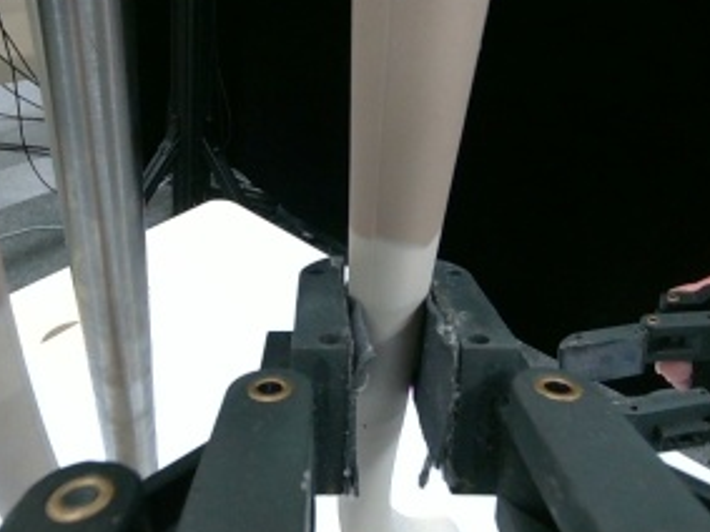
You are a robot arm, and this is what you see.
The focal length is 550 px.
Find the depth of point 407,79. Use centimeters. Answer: Approximately 7 cm.
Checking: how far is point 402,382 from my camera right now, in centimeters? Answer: Approximately 11 cm.
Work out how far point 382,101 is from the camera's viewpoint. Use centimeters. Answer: Approximately 7 cm.
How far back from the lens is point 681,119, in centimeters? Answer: Approximately 91 cm.
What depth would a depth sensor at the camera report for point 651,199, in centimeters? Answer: Approximately 98 cm.
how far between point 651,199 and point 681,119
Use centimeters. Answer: Approximately 14 cm.
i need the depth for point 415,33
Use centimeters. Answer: Approximately 6 cm.
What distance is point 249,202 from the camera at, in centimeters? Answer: Approximately 150 cm.
